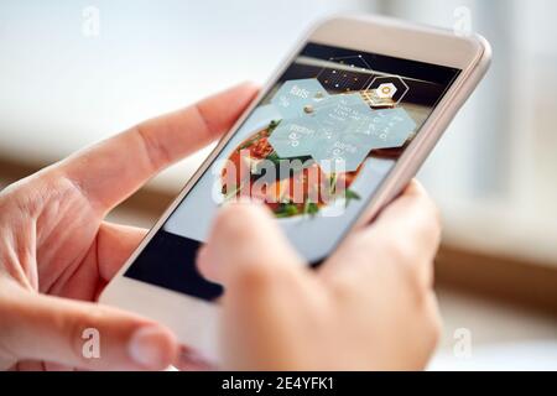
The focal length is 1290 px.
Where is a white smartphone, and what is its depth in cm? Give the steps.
Location: (323, 131)
Edges: (130, 309), (475, 35)
Size in pixels = sqrt((475 - 130)^2 + (309 - 35)^2) = 441 px
Physical size ≈ 12.5 cm
Depth = focal length * physical size / size in pixels = 1290 * 12.5 / 441 = 36.6 cm
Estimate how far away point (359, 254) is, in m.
0.30
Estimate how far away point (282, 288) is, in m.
0.28
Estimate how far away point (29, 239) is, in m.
0.36
